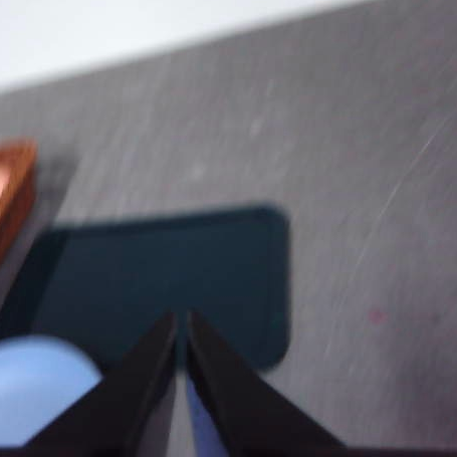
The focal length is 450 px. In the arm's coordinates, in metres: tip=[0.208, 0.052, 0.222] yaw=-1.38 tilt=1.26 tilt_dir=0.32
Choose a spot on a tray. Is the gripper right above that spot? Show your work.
Tray: pixel (162, 275)
Where the gripper would land: below the image
Offset right in the image ≈ -0.087 m
Offset up in the image ≈ 0.195 m
Image right, in the arm's axes = (cos(yaw), sin(yaw)) = (cos(-1.38), sin(-1.38)) = (0.190, -0.982)
Image up, in the arm's axes = (-sin(yaw), cos(yaw)) = (0.982, 0.190)
Move = offset right × image right + offset up × image up = -0.087 × (0.190, -0.982) + 0.195 × (0.982, 0.190) = (0.175, 0.122) m
Goal = tip + move = (0.208, 0.052) + (0.175, 0.122) = (0.383, 0.174) m
Distance to move = √(0.175² + 0.122²) = 0.213 m
Lined up (within 0.02 m)? 0.213 ≥ 0.02, so no
